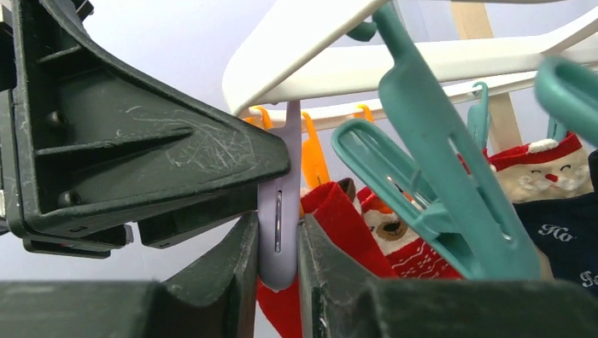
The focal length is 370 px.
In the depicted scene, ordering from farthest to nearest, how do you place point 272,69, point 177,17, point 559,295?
1. point 177,17
2. point 272,69
3. point 559,295

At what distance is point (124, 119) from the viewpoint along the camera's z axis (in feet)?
0.41

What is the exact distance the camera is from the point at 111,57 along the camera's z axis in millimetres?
123

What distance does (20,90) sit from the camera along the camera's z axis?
116mm

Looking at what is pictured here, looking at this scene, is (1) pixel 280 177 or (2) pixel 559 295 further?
(1) pixel 280 177

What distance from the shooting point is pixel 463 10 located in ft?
1.12

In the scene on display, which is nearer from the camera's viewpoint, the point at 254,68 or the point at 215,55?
the point at 254,68

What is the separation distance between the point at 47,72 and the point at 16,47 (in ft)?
0.04

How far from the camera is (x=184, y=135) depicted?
0.402ft

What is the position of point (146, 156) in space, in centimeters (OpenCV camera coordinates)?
(-5.1, -0.4, 12.2)

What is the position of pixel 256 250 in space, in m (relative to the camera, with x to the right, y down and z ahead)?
(-0.014, 0.026, 0.118)

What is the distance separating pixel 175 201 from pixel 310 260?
0.167ft

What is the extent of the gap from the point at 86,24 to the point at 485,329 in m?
0.60

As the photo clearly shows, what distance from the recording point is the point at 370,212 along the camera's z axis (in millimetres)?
295

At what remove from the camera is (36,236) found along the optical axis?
108mm

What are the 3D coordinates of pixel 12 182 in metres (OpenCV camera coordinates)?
(-0.087, 0.004, 0.107)

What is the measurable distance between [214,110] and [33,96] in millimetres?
59

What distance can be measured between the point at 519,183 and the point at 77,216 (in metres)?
0.38

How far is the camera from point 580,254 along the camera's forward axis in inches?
13.71

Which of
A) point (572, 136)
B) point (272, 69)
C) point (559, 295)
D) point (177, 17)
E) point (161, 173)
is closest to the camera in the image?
point (559, 295)

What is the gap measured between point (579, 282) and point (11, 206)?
0.45 m

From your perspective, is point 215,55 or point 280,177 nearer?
point 280,177

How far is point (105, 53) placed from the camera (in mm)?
123
